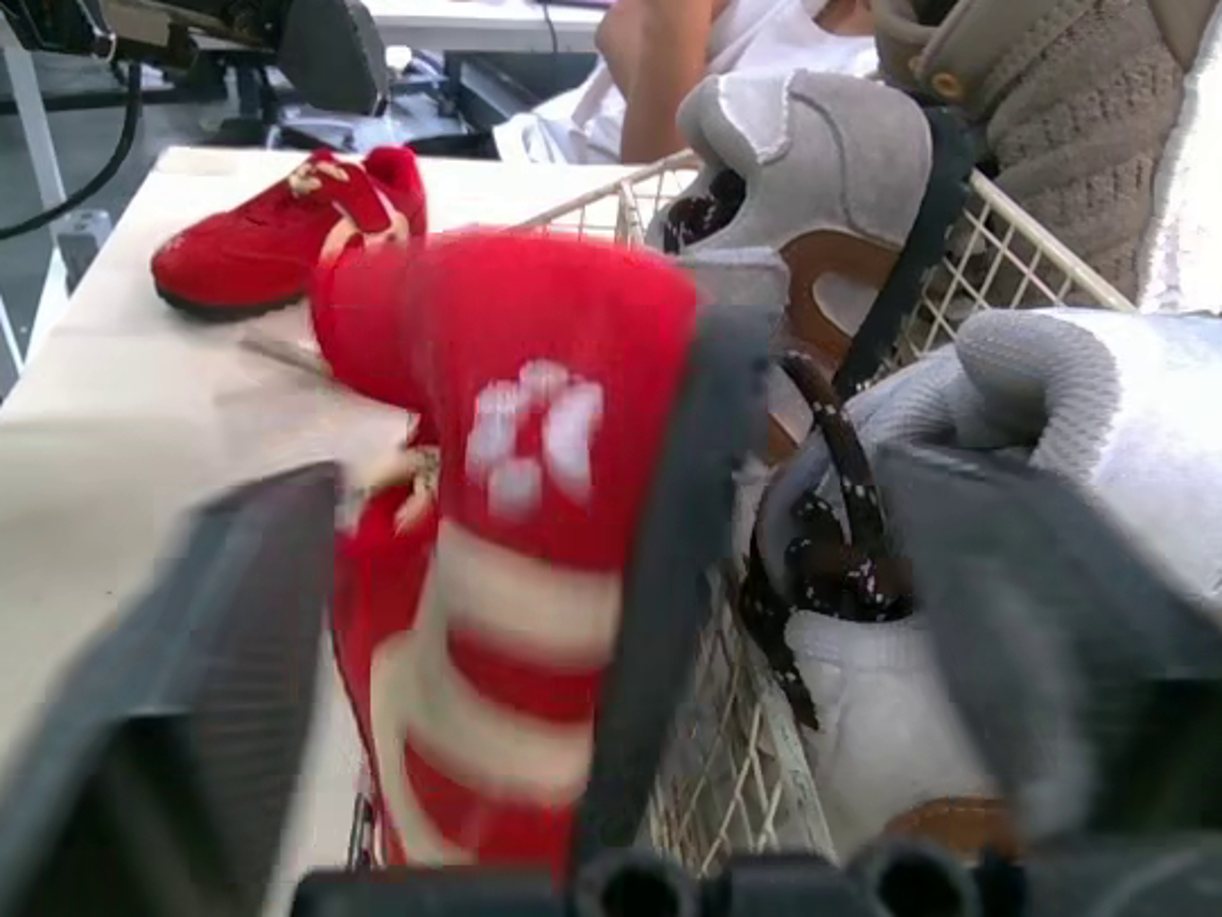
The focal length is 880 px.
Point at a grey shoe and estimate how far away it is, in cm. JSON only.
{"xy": [825, 240], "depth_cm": 20.5}
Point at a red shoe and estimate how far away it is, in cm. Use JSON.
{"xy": [242, 263], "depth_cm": 46.7}
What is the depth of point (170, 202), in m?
0.588
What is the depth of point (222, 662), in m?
0.070
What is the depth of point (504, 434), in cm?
11.1
